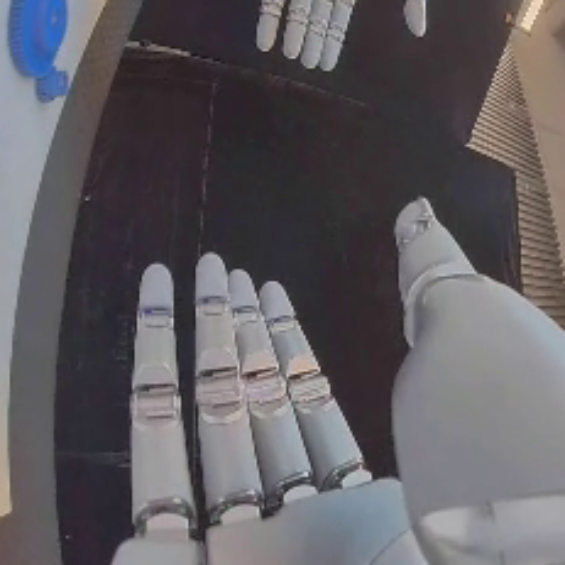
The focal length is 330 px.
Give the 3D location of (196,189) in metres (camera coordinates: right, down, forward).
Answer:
(-0.229, -0.192, 0.861)

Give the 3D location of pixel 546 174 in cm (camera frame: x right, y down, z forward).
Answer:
(145.6, -51.7, 141.1)

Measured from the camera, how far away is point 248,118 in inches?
36.05

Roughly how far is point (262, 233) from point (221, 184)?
153 mm

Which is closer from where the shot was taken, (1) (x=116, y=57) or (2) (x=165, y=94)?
(1) (x=116, y=57)

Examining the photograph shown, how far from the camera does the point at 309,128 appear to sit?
937mm

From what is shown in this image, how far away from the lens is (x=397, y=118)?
101.3cm

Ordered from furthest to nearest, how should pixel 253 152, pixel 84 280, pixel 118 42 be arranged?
pixel 253 152
pixel 84 280
pixel 118 42

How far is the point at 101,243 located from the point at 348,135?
716mm

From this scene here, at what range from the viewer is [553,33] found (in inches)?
68.75

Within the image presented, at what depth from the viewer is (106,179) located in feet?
2.517

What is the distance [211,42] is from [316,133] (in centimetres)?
38.6

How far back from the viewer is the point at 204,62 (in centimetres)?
91.6

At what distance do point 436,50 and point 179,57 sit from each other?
77.9 centimetres

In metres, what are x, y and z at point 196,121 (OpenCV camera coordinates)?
(-0.250, -0.352, 0.885)

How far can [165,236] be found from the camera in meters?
0.814

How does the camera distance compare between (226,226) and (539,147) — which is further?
(539,147)

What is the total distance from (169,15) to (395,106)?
2.383 feet

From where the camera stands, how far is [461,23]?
79.7cm

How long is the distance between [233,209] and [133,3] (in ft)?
1.705

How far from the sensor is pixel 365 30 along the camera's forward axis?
848mm

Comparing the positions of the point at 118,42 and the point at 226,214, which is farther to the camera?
the point at 226,214

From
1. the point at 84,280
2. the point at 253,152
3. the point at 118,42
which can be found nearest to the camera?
the point at 118,42
